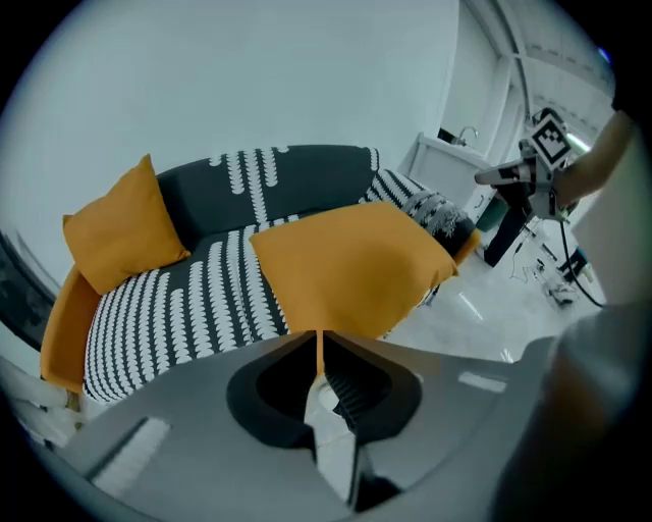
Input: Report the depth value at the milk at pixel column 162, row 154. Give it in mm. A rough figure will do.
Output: I'd need a view that shows the milk, and this one doesn't.
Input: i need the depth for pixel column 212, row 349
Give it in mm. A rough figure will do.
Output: The distance from the camera to pixel column 212, row 349 is 277 mm.
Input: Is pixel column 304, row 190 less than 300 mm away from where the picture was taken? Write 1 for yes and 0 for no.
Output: 0
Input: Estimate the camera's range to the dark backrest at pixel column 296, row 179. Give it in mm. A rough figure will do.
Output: The estimated depth of the dark backrest at pixel column 296, row 179 from the camera is 603 mm.
